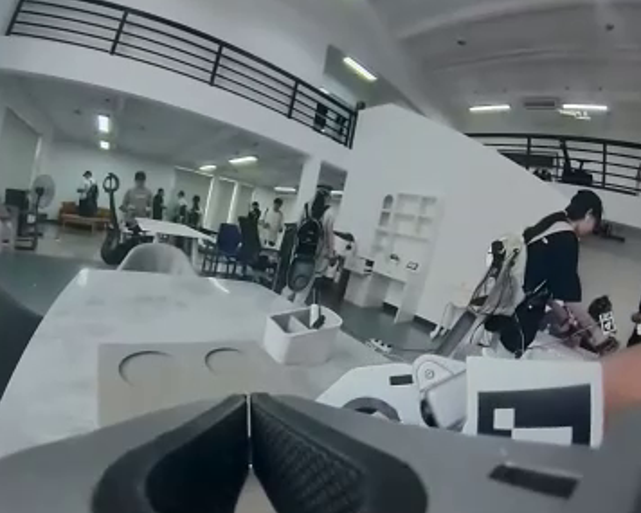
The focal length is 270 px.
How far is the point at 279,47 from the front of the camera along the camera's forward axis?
3.771 m

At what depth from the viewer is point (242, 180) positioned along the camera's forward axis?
18.763ft

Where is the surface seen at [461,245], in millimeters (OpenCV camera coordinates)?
(1912, -141, 3678)

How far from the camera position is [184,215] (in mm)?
5050

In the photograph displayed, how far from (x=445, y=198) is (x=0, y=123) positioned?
6634 mm

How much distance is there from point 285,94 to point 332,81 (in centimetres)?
243.0

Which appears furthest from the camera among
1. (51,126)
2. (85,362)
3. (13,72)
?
(51,126)

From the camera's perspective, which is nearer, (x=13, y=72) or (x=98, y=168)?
(x=13, y=72)

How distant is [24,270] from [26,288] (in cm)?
52.1

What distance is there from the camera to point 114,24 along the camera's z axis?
7.047 feet

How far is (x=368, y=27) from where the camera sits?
471.7 cm

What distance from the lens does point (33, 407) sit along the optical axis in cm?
16.5

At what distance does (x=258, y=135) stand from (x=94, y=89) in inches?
94.35

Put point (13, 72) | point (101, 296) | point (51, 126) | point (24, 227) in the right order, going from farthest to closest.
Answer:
point (51, 126) > point (24, 227) > point (13, 72) > point (101, 296)

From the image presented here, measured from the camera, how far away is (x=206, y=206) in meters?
5.820

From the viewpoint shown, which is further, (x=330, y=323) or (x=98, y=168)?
(x=98, y=168)

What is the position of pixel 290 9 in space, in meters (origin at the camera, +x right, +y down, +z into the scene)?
(-0.223, -4.164, 3.687)

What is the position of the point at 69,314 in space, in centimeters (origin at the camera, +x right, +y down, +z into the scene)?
(-46.7, 11.6, 36.5)

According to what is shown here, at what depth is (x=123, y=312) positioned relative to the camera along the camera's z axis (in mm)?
463

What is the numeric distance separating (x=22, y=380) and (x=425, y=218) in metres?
4.215

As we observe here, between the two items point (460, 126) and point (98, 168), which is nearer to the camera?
point (98, 168)

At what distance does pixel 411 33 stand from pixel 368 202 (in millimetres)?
3969

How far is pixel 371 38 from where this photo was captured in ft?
15.885
